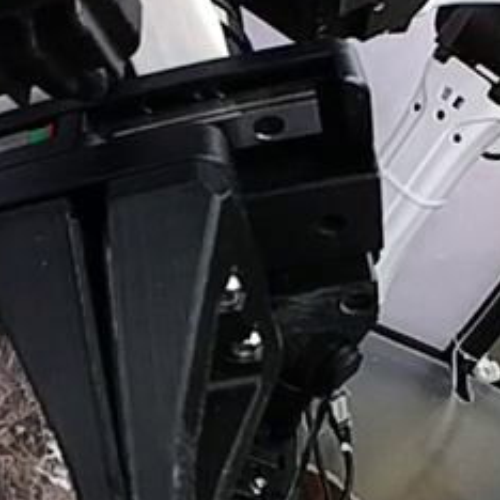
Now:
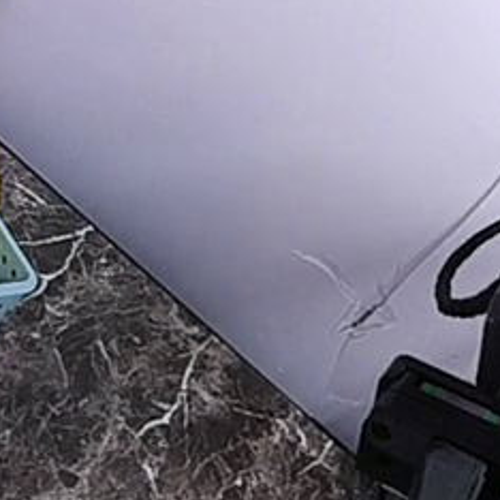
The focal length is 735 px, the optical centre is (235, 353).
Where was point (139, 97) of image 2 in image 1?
out of view
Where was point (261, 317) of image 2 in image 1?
hidden
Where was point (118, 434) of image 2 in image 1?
out of view
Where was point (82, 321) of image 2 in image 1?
out of view
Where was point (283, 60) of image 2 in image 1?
out of view
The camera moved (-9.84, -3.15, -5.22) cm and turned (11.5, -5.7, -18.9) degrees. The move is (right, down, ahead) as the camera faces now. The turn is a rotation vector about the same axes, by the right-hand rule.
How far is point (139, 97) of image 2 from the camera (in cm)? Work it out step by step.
Same point in image 1: out of view, so can't triangulate
Depth ≈ 76.7 cm
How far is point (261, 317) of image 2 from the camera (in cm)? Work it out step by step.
Same point in image 1: hidden, so can't triangulate
Depth ≈ 81.6 cm
